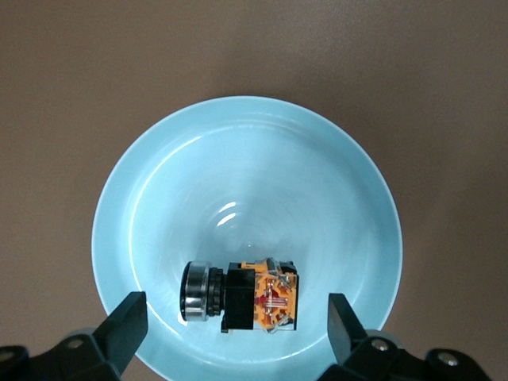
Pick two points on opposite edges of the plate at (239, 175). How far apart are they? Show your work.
Real span ≈ 18.4 cm
Edges: (92, 238), (402, 238)
Span in the image = 402 − 92 = 310 px
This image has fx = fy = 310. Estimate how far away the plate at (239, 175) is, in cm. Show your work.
Distance from the camera = focal length × real span ÷ span in the image = 310 × 18.4 ÷ 310 = 18.4 cm
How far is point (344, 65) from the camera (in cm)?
19.3
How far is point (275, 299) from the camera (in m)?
0.173
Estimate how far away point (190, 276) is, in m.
0.173
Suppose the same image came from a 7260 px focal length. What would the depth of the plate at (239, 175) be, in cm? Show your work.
Distance from the camera = focal length × real span ÷ span in the image = 7260 × 18.4 ÷ 310 = 430.9 cm
